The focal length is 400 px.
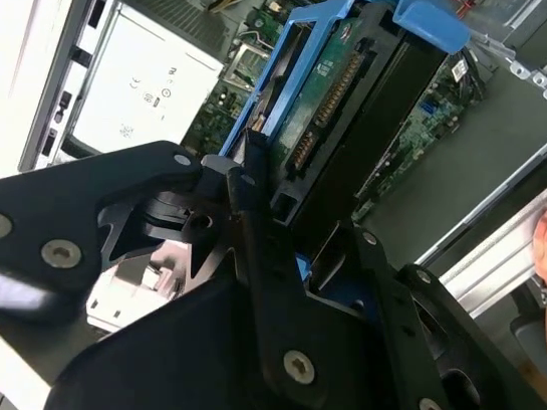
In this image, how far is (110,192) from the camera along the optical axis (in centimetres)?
8.6

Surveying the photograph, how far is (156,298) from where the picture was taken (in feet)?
2.088

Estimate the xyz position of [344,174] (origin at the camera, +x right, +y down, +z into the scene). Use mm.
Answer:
(21, -9, 120)

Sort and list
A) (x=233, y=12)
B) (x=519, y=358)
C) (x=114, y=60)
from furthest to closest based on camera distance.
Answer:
(x=519, y=358), (x=233, y=12), (x=114, y=60)

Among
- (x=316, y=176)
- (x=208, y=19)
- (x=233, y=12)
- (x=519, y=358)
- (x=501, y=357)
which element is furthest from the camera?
(x=519, y=358)

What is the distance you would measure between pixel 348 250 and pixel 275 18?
32.9 cm

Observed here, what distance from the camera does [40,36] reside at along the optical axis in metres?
0.412

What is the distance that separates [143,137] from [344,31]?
0.721 ft

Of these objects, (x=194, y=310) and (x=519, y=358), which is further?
(x=519, y=358)

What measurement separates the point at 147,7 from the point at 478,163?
0.311m

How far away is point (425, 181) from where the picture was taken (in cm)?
43.9

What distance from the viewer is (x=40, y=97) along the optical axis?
27.2 centimetres

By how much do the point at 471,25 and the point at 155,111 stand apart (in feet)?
0.858

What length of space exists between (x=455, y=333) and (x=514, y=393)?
0.019 meters

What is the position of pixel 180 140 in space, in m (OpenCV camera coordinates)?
(-0.073, -0.050, 0.307)

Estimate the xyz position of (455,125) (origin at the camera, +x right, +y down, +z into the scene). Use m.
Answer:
(0.197, -0.087, 0.435)

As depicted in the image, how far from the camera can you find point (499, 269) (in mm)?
600

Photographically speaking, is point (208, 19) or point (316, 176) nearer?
point (316, 176)

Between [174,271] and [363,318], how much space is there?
521mm

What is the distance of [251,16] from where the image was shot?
0.390 m

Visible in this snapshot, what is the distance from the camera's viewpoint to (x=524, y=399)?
8.7 cm

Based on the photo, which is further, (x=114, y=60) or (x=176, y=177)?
(x=114, y=60)

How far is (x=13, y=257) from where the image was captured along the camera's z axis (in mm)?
62
